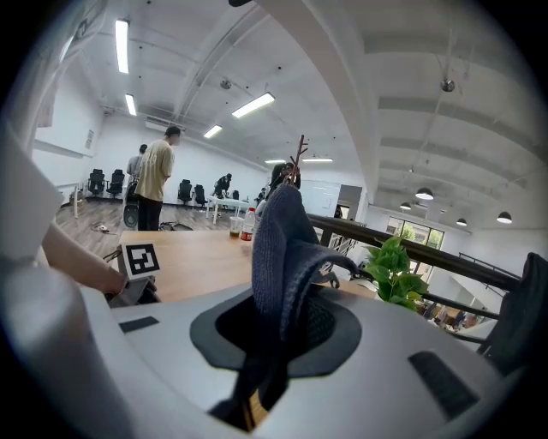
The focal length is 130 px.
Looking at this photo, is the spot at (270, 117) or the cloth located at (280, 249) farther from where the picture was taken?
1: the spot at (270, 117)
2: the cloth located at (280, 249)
1
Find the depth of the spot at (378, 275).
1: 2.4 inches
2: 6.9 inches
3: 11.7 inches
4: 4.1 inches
3
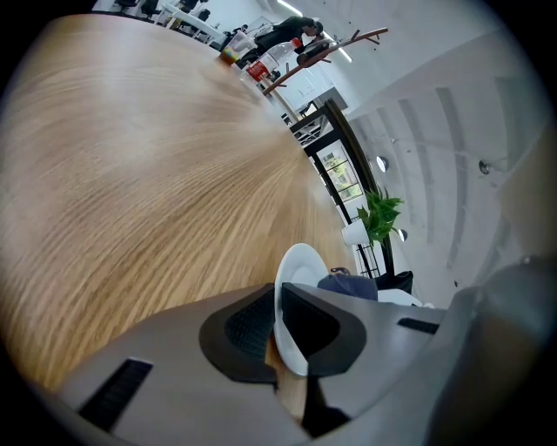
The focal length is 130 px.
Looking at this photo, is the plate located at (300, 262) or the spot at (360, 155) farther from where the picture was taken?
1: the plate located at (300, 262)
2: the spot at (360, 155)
2
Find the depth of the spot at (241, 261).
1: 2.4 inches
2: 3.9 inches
2
